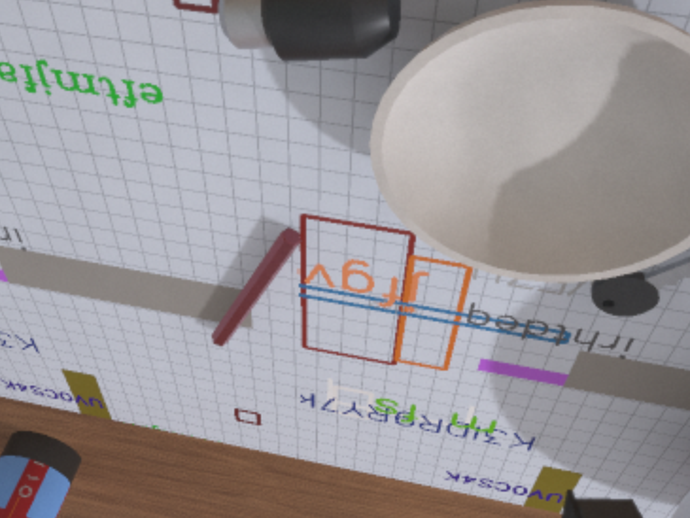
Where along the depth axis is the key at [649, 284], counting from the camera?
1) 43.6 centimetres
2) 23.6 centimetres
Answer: 2
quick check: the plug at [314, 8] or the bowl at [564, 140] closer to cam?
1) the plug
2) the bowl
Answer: 1
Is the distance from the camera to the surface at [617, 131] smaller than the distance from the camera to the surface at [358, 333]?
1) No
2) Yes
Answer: 2
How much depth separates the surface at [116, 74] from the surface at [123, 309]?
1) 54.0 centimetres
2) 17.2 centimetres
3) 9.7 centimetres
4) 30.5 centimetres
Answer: 3
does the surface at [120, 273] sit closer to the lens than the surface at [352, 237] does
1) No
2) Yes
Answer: 1
